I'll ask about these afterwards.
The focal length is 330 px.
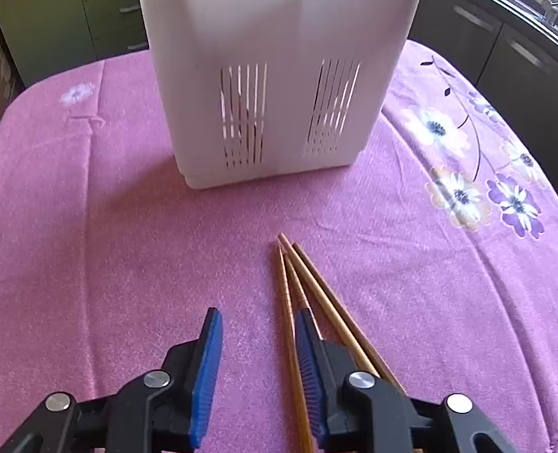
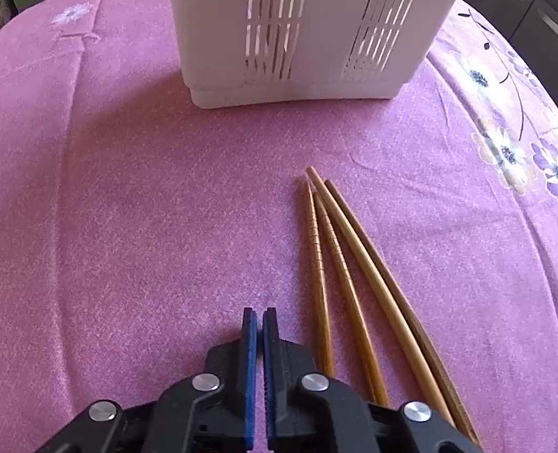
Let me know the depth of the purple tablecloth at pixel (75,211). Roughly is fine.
I'd say 138 mm.
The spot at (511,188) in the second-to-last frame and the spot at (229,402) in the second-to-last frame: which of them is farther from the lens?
The spot at (511,188) in the second-to-last frame is further away.
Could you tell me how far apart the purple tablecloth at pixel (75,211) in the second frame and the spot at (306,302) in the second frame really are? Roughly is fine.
roughly 118 mm
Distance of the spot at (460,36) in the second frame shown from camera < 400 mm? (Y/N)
Y
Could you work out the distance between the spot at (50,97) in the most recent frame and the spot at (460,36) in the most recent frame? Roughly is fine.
About 369 mm, straight-line.
